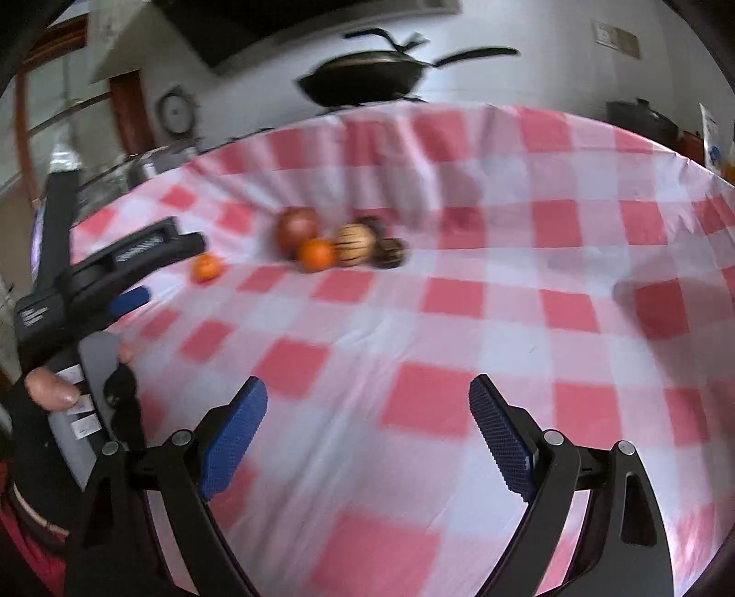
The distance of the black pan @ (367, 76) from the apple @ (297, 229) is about 37.6 centimetres.
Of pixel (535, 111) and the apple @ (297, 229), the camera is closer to pixel (535, 111).
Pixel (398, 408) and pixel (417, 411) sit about 1.3 centimetres from each other.
